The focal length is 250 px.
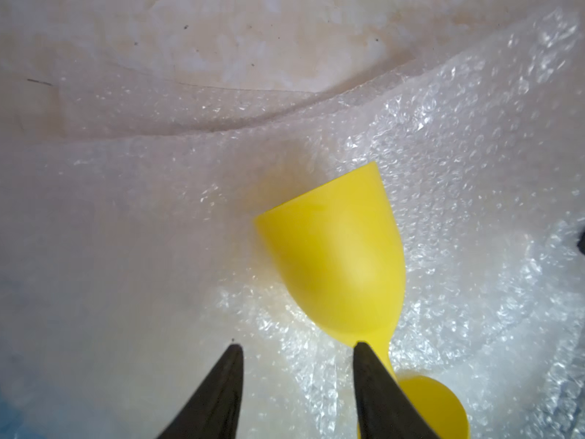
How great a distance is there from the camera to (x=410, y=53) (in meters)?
0.261

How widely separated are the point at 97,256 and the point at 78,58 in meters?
0.138

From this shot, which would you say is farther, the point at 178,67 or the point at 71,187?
the point at 178,67

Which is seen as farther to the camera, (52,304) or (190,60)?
(190,60)

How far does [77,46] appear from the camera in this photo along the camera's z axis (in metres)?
0.184

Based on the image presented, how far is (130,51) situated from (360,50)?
0.671 ft

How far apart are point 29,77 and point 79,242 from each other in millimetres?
115

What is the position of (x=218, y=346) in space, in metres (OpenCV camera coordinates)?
(-0.056, 0.091, 0.190)

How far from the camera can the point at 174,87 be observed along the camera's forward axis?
7.79 inches

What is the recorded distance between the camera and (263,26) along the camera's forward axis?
0.723 ft

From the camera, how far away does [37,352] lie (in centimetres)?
16.7

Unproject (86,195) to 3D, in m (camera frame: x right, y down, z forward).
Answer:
(-0.147, -0.016, 0.178)

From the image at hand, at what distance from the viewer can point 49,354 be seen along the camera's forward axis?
0.552 feet

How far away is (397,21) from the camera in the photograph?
0.260 m

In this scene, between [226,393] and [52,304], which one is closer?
[226,393]

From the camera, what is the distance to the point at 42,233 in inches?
6.69

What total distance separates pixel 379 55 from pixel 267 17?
116 millimetres
